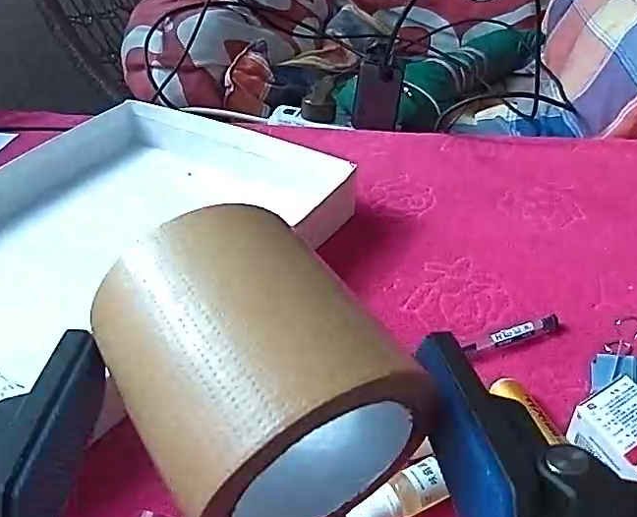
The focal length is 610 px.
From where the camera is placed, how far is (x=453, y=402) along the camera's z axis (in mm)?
99

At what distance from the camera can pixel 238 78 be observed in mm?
587

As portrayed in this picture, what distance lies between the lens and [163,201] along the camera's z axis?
45.4 centimetres

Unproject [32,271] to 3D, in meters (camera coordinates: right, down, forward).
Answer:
(-0.200, 0.013, 0.395)

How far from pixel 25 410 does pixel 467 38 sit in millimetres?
806

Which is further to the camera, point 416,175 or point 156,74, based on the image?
point 156,74

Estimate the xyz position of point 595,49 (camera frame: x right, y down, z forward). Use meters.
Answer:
(0.283, -0.199, 0.536)

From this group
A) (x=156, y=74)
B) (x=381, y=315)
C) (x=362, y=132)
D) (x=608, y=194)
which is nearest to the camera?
(x=381, y=315)

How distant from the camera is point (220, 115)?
1.881 feet

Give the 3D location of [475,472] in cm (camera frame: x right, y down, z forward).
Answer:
(2.4, 3.3, 8.7)

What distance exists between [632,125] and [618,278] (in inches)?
7.69

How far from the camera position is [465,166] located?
462mm

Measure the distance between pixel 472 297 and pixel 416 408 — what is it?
26.4 cm

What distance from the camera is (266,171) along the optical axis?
45.3 centimetres

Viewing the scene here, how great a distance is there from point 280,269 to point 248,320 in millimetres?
12

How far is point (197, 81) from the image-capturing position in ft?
1.89

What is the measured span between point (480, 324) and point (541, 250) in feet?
0.26

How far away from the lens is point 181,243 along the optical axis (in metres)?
0.10

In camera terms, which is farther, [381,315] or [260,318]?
[381,315]

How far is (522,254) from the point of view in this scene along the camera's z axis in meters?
0.37

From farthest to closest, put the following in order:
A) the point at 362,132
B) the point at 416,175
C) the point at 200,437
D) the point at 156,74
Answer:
the point at 156,74
the point at 362,132
the point at 416,175
the point at 200,437

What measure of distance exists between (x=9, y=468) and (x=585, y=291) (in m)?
0.33
